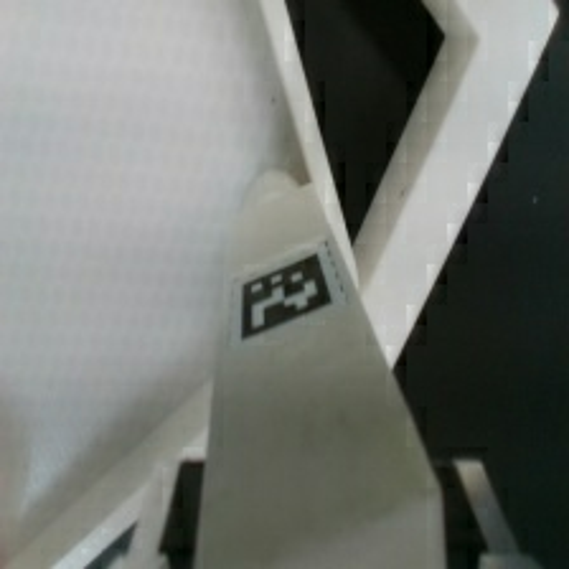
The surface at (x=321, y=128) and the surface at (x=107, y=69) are 0.080 m apart.
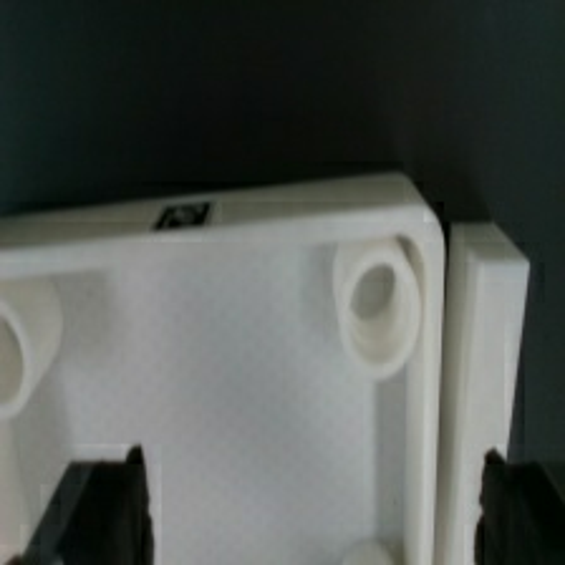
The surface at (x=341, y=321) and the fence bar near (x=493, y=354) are 0.065 m apart.
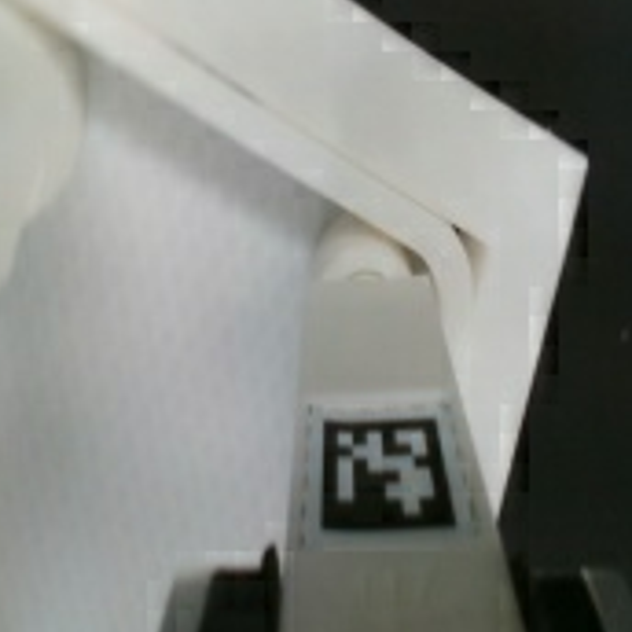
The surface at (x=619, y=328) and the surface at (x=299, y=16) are 0.118 m apart.
